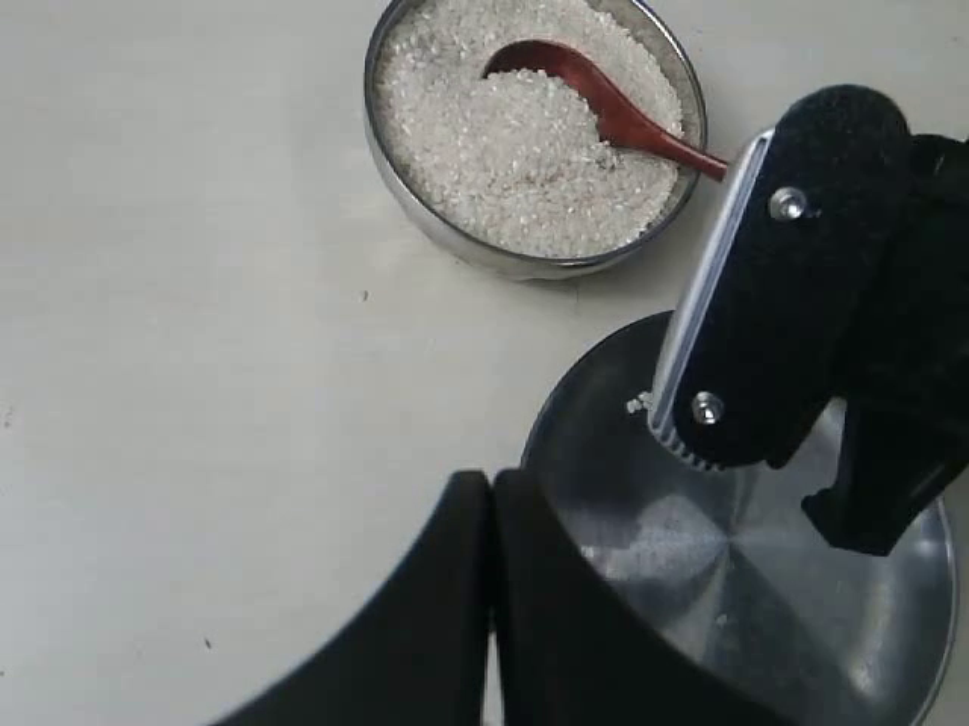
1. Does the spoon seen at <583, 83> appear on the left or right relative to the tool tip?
Right
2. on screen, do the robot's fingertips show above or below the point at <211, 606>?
Above
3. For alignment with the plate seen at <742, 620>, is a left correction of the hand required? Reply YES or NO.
NO
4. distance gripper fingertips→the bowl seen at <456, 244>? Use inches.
6.5 in
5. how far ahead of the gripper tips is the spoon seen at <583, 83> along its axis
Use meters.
0.220 m
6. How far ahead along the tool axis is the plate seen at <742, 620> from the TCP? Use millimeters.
151 mm
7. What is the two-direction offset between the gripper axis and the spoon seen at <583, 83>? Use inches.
1.6 in to the right and 2.3 in up
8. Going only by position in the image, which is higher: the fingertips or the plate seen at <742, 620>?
The fingertips
